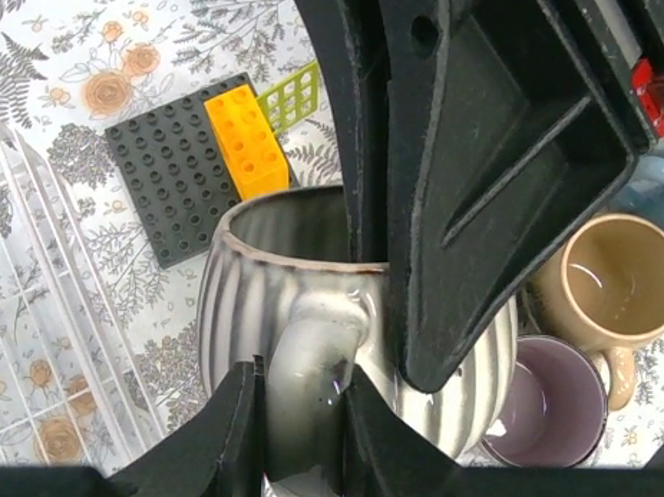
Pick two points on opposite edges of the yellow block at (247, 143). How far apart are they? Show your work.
Actual span ≈ 3.3 cm
Opposite edges: (224, 154), (271, 133)
Span in the image = √((271 - 224)² + (154 - 133)²) = 51 px
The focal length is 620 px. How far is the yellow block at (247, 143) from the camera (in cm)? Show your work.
Depth = focal length · actual span / span in the image = 620 · 3.3 / 51 = 40.1 cm
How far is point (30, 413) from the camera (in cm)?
47.2
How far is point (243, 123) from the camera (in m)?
0.402
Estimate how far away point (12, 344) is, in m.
0.481
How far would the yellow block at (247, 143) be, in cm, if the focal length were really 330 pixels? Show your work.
Depth = focal length · actual span / span in the image = 330 · 3.3 / 51 = 21.4 cm
